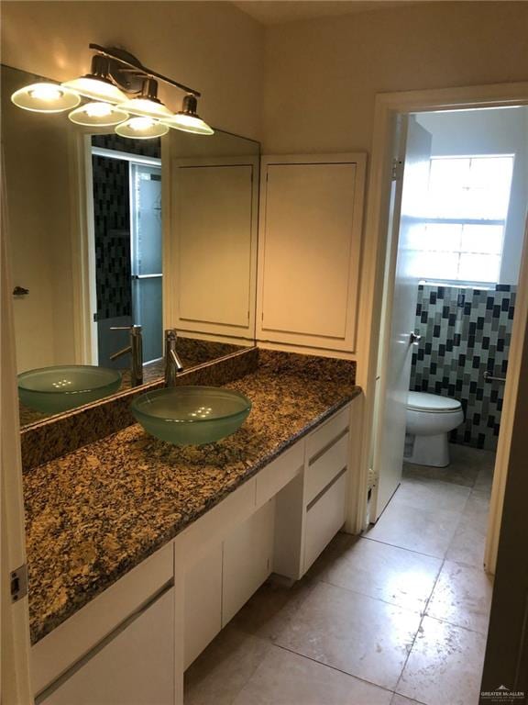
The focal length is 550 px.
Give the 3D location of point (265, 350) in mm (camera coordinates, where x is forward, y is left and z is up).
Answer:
(2906, -7, 12)

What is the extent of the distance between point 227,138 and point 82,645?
2.09m

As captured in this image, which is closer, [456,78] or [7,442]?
[7,442]

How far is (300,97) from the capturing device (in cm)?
262

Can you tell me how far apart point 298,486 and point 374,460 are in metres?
0.81

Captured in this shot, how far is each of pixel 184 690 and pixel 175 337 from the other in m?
1.29

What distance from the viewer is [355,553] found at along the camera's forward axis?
2746 millimetres

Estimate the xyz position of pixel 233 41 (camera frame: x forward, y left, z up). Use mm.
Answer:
(2422, 134, 1357)

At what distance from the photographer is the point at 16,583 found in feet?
2.38

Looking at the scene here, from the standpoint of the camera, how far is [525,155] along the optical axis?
384cm

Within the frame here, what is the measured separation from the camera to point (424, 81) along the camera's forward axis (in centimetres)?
235

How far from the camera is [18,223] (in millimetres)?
1592

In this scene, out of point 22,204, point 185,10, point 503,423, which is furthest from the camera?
point 503,423

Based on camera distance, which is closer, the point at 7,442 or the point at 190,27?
the point at 7,442

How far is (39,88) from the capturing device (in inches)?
61.3

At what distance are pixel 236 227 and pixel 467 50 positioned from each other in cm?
122

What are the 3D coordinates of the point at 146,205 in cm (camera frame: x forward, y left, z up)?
(211, 45, 56)

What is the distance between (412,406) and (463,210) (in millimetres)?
1551

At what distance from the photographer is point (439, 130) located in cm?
408

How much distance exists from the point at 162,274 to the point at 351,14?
4.64 feet

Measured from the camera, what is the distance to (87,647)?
1.18 m

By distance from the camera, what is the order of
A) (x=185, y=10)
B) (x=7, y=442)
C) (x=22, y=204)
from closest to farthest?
(x=7, y=442), (x=22, y=204), (x=185, y=10)

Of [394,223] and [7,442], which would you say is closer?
[7,442]
